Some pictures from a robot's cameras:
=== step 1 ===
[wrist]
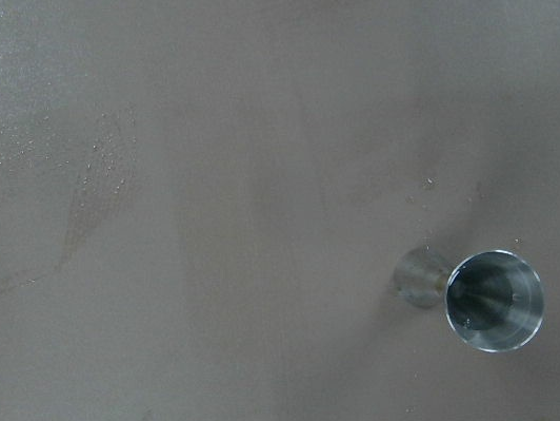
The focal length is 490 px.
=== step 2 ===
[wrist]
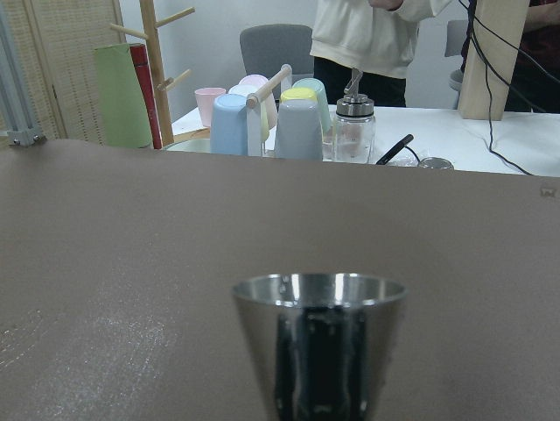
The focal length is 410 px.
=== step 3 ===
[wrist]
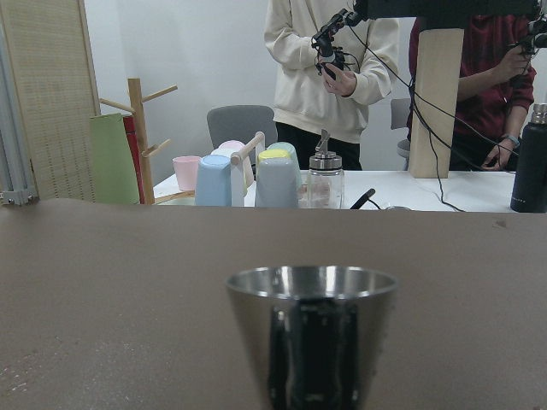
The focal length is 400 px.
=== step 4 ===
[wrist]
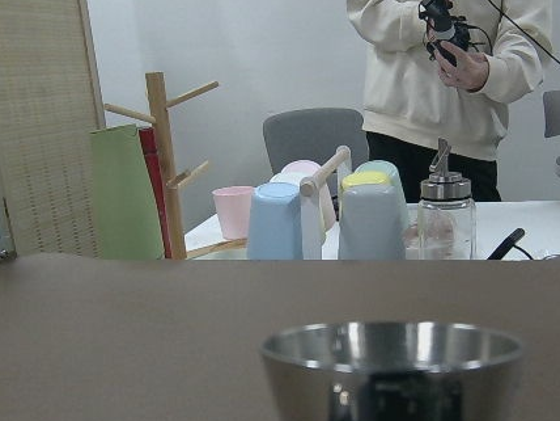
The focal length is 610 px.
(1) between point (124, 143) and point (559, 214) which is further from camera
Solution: Point (559, 214)
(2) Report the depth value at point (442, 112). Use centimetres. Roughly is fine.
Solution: About 150 cm
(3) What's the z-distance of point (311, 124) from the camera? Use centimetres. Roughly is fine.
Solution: About 219 cm
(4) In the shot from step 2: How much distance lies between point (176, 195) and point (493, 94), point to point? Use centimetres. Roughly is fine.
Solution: About 87 cm
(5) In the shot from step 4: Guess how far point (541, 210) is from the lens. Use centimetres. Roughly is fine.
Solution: About 111 cm
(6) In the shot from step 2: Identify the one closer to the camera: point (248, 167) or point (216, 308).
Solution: Point (216, 308)
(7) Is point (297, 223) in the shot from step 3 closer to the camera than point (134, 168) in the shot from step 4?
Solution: Yes
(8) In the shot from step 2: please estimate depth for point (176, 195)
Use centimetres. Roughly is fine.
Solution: About 46 cm
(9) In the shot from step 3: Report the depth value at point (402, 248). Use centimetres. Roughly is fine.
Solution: About 44 cm
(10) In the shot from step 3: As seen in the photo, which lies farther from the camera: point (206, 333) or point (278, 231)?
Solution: Point (278, 231)
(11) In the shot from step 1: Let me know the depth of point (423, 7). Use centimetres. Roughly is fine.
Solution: About 34 cm
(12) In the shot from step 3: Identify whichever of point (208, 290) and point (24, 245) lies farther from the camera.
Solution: Point (24, 245)
